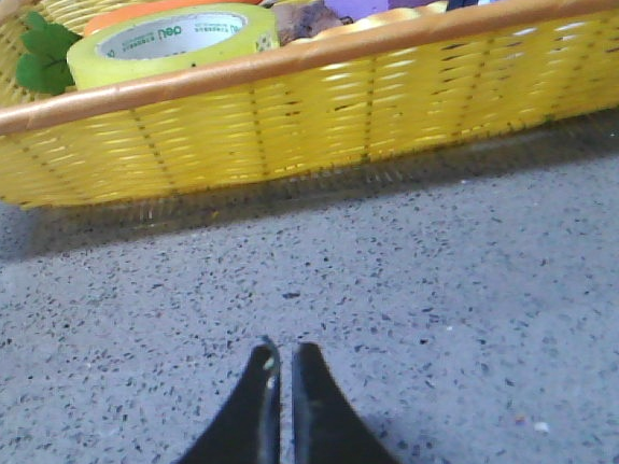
- am i left of the tape
- No
- How far is the fingertip position from the yellow basket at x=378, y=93 (millimetres)?
- 128mm
- Project the fingertip-to-tape vector onto the approach axis: how long is it (millimetres)?
- 246mm
- Determine, in the wrist camera frame, whether the TCP must shift up or down to point straight at the tape.
- Up
